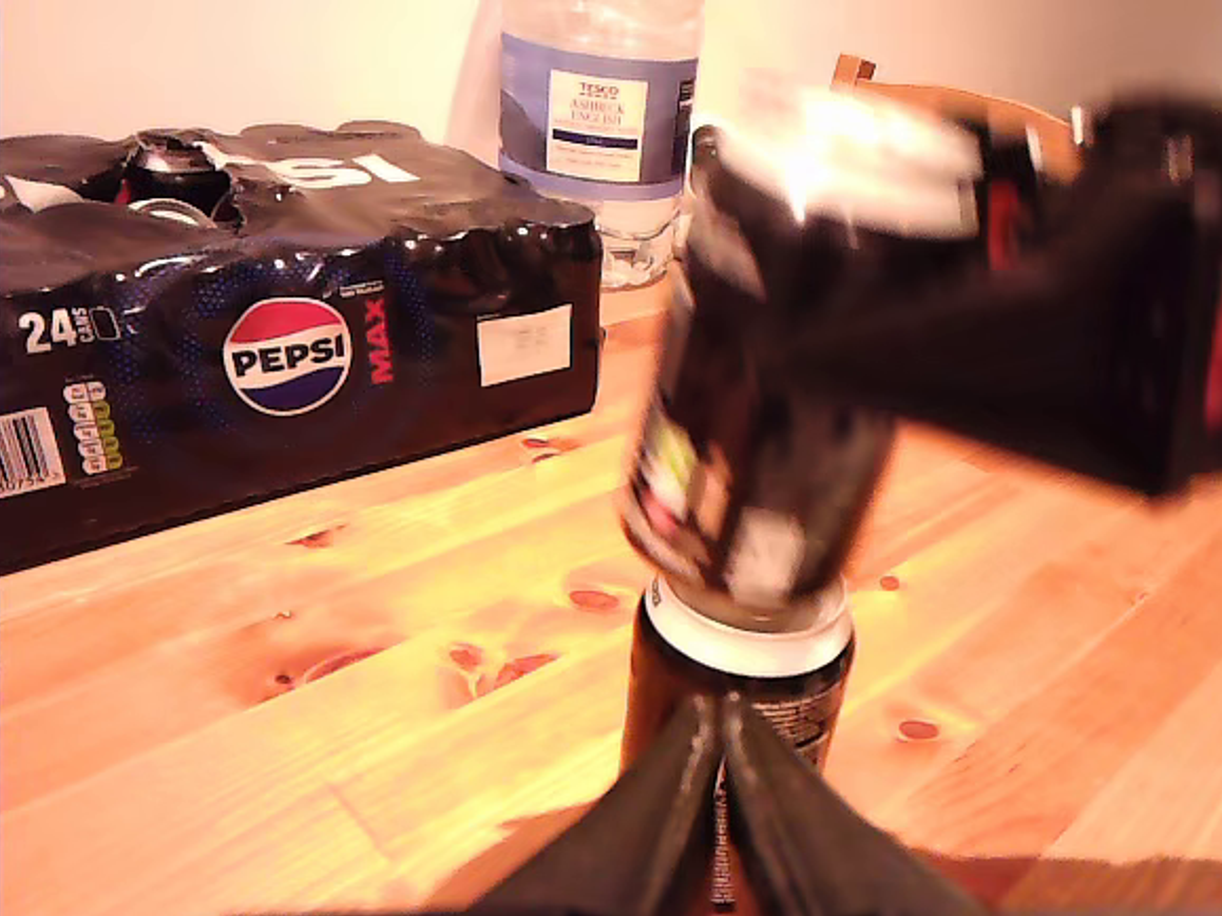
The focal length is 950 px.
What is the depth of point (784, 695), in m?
0.247
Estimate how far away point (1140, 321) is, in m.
0.176
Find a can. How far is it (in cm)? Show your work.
Position in the image: (786, 659)
Endpoints: (632, 671), (846, 679)
Span in pixels = √((846 - 632)² + (679 - 671)²) = 214 px
Actual span ≈ 5.9 cm
Depth = focal length · actual span / span in pixels = 950 · 5.9 / 214 = 26.2 cm
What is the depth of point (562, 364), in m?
0.559
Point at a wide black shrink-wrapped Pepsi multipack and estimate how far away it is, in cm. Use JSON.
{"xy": [271, 311], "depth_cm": 43.3}
